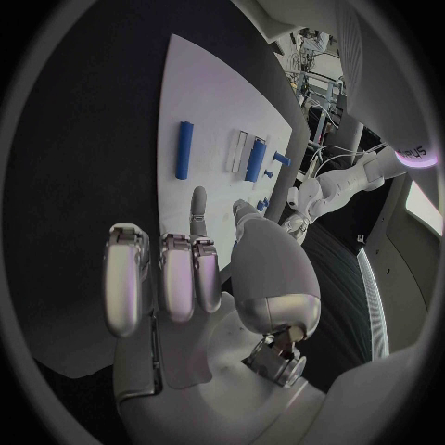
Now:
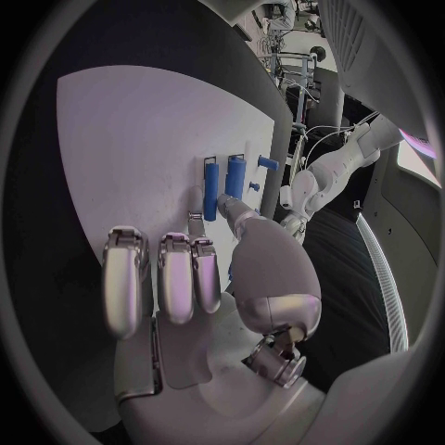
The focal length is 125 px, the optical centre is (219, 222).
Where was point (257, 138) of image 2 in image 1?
[276, 136]
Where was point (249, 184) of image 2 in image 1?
[264, 171]
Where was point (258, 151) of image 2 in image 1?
[275, 147]
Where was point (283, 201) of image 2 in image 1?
[290, 200]
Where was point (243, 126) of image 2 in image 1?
[267, 122]
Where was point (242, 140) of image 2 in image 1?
[265, 132]
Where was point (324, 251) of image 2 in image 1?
[322, 273]
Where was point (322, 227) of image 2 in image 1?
[323, 250]
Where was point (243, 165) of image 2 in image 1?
[264, 147]
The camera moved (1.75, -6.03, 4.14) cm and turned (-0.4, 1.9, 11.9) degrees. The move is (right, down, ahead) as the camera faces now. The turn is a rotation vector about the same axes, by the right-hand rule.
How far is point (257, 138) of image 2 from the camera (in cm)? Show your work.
Match in image 1: (276, 136)
Lens distortion: too large to triangulate
Estimated depth ~ 22.3 cm
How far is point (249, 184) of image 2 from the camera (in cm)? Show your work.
Match in image 1: (264, 171)
Lens distortion: too large to triangulate
Estimated depth ~ 24.5 cm
